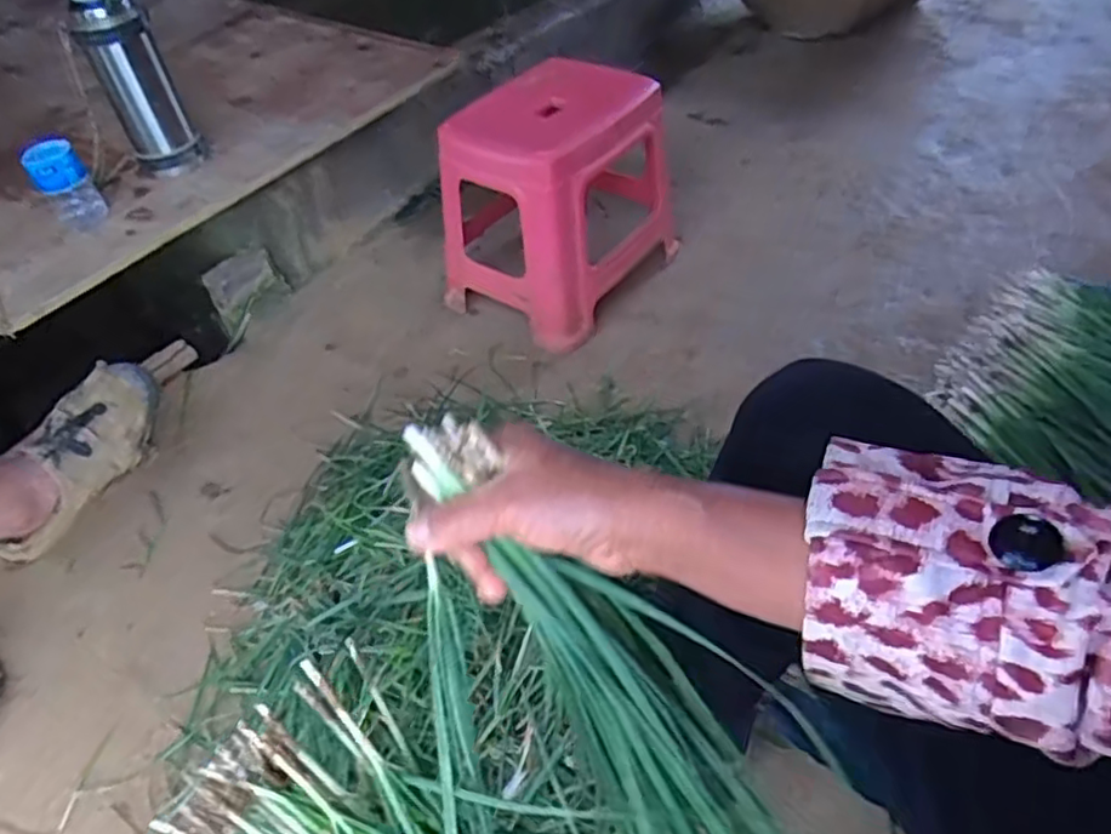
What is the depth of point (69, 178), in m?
1.066
